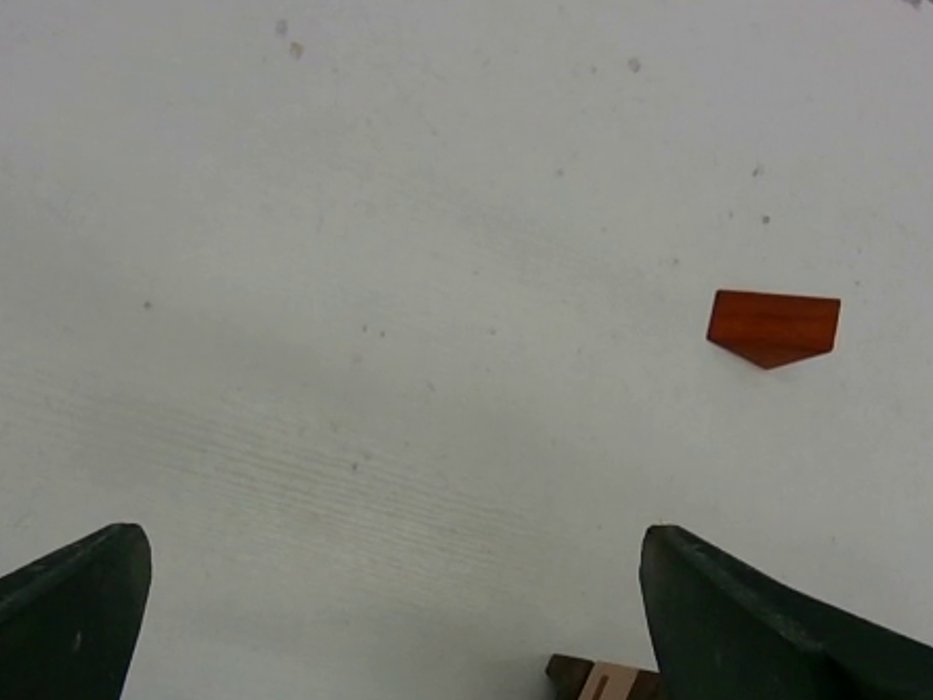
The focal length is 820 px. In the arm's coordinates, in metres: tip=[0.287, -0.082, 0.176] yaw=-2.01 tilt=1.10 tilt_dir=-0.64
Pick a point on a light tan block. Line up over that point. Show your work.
Light tan block: pixel (608, 688)
Going straight down, the gripper lands at: (234, 608)
Error right in the image ≈ 0.137 m
Error up in the image ≈ -0.030 m
Image right, in the arm's axes = (cos(yaw), sin(yaw)) = (cos(-2.01), sin(-2.01)) = (-0.425, -0.905)
Image up, in the arm's axes = (-sin(yaw), cos(yaw)) = (0.905, -0.425)
Move = error right · image right + error up · image up = 0.137 · (-0.425, -0.905) + (-0.030) · (0.905, -0.425) = (-0.085, -0.111) m
Goal = tip + move = (0.287, -0.082) + (-0.085, -0.111) = (0.202, -0.193) m
Length of the move = √((-0.085)² + (-0.111)²) = 0.140 m
Lined up already (within 0.02 m)? 0.140 ≥ 0.02, so no
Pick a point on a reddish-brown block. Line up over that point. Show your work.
Reddish-brown block: pixel (776, 331)
Going straight down, the gripper lands at: (234, 608)
Error right in the image ≈ 0.257 m
Error up in the image ≈ 0.139 m
Image right, in the arm's axes = (cos(yaw), sin(yaw)) = (cos(-2.01), sin(-2.01)) = (-0.425, -0.905)
Image up, in the arm's axes = (-sin(yaw), cos(yaw)) = (0.905, -0.425)
Move = error right · image right + error up · image up = 0.257 · (-0.425, -0.905) + 0.139 · (0.905, -0.425) = (0.017, -0.292) m
Goal = tip + move = (0.287, -0.082) + (0.017, -0.292) = (0.304, -0.374) m
Length of the move = √(0.017² + (-0.292)²) = 0.292 m
Lined up already (within 0.02 m)? 0.292 ≥ 0.02, so no
